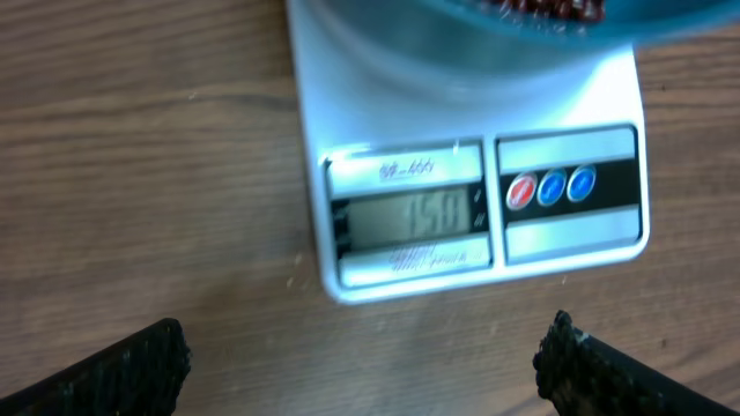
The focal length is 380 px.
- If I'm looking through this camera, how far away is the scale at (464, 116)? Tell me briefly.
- I'd estimate 0.16 metres.
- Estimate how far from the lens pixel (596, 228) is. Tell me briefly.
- About 0.17 metres.
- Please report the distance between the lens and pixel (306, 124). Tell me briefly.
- It's 0.16 metres away.
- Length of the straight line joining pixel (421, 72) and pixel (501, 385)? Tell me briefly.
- ~0.15 metres
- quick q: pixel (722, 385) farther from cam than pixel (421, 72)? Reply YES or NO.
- YES
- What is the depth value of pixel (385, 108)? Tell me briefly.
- Depth: 0.16 metres.
